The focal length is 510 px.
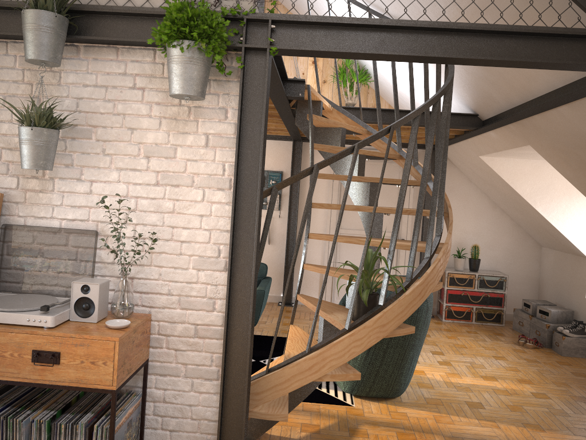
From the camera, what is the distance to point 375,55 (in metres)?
2.52

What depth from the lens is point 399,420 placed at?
3769 millimetres

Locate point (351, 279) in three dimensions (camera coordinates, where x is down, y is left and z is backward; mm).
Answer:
(537, -387, -3345)

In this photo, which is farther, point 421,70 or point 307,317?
point 307,317

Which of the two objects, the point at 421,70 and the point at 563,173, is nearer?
the point at 563,173

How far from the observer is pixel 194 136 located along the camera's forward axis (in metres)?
2.64

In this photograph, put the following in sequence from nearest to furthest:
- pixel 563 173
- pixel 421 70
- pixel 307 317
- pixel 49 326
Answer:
pixel 49 326
pixel 563 173
pixel 421 70
pixel 307 317

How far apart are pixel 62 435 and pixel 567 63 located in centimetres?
291

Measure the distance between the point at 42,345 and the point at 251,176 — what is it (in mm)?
1223

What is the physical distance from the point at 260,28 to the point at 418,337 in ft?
8.94

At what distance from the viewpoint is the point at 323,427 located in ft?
11.7

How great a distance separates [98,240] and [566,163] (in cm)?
370

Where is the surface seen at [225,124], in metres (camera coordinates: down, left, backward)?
(-0.39, 0.35, -2.63)

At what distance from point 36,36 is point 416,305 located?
2.48 metres

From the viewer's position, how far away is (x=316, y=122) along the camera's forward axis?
4087 millimetres

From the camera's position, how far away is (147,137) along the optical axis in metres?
2.66

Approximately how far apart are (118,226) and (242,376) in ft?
3.33

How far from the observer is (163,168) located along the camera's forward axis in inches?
104

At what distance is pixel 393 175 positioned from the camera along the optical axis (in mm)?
7269

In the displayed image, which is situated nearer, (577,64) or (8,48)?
(577,64)

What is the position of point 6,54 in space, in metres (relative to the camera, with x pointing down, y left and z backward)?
(-0.76, 1.52, -2.69)

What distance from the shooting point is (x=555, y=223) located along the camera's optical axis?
5941 mm

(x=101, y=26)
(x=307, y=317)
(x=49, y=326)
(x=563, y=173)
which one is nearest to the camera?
(x=49, y=326)
